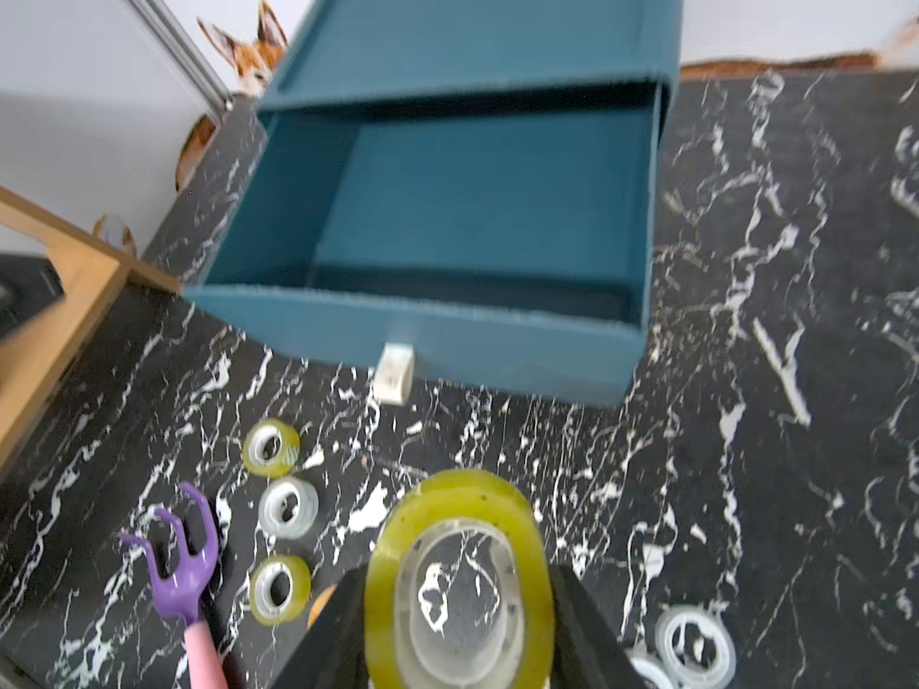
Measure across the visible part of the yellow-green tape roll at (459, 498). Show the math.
Physical span ≈ 3.8 cm
Opposite edges: (365, 592), (551, 590)
Apparent span = √((551 − 365)² + (592 − 590)²) = 186 px
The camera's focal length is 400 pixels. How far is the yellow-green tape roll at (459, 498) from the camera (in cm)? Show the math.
Depth = focal length × physical span ÷ apparent span = 400 × 3.8 ÷ 186 = 8.2 cm
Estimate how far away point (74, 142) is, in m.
0.530
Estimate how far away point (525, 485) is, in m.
0.314
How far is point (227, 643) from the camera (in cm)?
32.9
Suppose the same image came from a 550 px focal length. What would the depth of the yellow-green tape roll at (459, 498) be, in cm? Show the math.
Depth = focal length × physical span ÷ apparent span = 550 × 3.8 ÷ 186 = 11.2 cm
